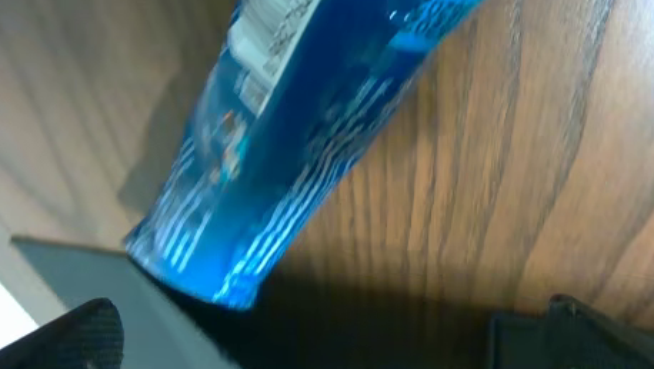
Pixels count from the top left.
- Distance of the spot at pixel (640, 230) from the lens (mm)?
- About 133 mm.
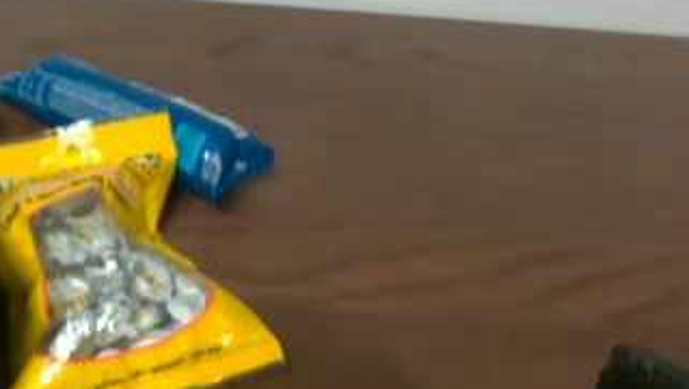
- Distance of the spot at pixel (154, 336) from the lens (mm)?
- About 268 mm.
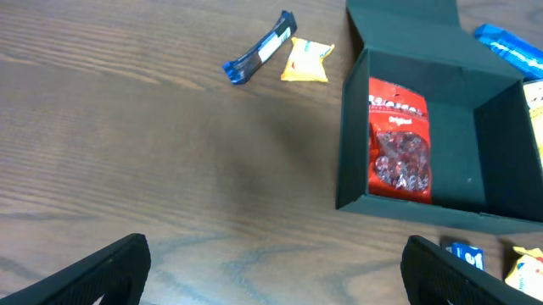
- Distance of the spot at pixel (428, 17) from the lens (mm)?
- About 464 mm.
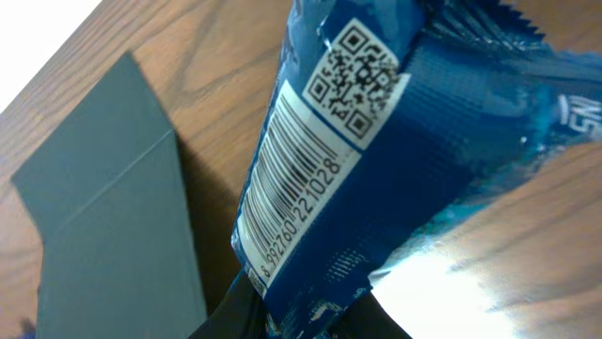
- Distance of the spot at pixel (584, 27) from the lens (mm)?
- About 152 mm.
